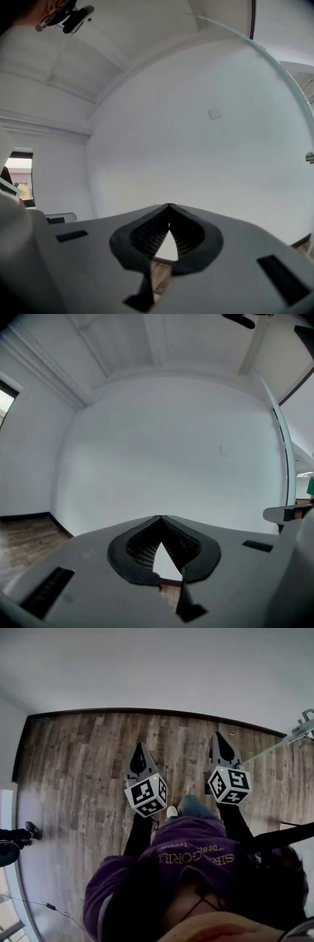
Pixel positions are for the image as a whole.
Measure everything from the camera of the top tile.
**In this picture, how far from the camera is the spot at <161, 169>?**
around 81 centimeters

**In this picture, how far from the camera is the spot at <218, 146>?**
around 59 centimeters

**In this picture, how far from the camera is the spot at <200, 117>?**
around 67 centimeters

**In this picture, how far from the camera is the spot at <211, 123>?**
around 62 centimeters

